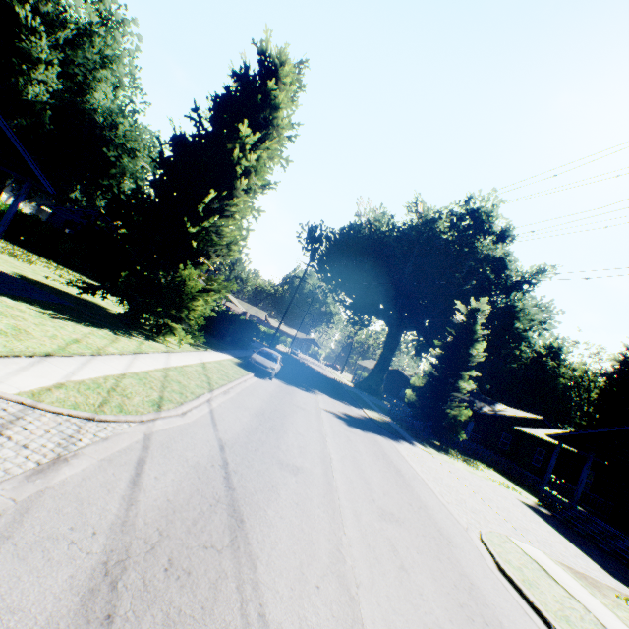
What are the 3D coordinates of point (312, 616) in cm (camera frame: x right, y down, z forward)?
(-3, 364, 379)

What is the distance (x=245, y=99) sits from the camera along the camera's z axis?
56.3 feet

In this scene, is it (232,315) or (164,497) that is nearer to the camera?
(164,497)

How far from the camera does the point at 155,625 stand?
2.89m

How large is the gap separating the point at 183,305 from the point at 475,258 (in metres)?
51.4

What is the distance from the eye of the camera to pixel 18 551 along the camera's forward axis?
2953 mm

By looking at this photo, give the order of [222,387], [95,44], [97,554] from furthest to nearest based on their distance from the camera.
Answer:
[95,44] → [222,387] → [97,554]

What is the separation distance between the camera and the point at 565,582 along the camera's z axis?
8594 millimetres

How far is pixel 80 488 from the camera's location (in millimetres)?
4047

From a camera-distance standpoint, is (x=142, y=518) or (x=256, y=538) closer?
(x=142, y=518)

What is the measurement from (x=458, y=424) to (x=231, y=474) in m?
27.6

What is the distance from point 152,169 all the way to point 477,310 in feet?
99.4

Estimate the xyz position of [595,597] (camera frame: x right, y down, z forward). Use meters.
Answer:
(7.61, 7.66, 8.53)

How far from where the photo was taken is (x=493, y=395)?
52.7 m

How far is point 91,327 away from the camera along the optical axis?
1241 centimetres

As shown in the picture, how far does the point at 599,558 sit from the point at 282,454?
15.6 metres

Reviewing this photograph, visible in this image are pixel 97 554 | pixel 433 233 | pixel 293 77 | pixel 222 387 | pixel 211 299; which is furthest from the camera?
pixel 433 233

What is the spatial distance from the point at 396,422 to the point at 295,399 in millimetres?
16985

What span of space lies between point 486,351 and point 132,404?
55.5 m

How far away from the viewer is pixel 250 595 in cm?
368

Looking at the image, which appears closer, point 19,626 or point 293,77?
point 19,626

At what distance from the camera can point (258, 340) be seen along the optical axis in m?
61.8

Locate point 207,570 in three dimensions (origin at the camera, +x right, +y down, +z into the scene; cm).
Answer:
(-127, 305, 374)
